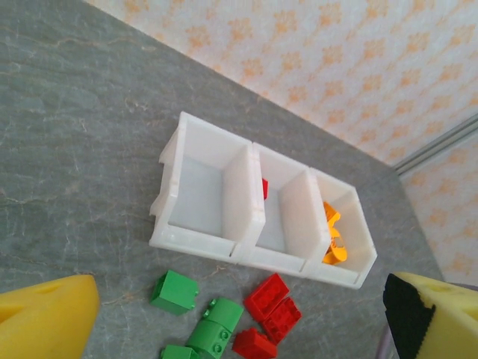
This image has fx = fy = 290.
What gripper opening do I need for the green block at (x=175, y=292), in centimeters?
Approximately 4.6 centimeters
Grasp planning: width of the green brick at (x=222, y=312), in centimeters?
Approximately 4.0 centimeters
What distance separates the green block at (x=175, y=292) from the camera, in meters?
Approximately 0.317 meters
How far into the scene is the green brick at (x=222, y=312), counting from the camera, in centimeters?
Approximately 34.1 centimeters
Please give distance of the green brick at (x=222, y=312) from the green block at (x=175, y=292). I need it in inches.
Approximately 2.6 inches
